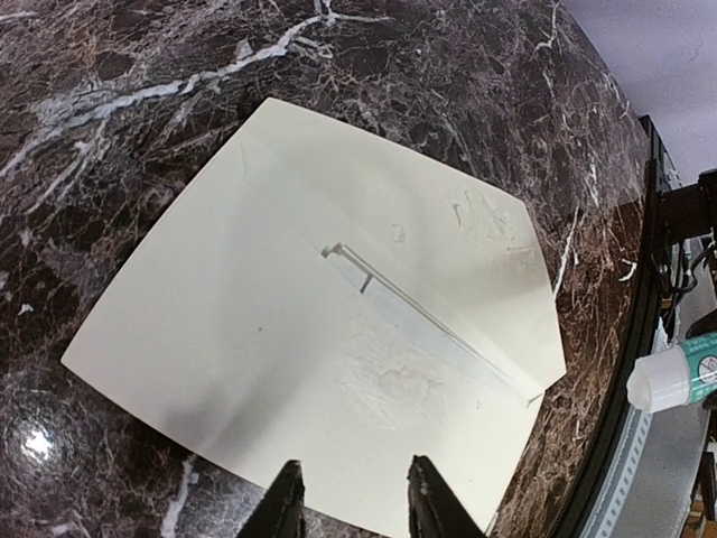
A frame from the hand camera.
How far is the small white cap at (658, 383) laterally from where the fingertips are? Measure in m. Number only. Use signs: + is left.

-0.099

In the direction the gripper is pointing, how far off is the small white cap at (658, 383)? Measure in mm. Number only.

9

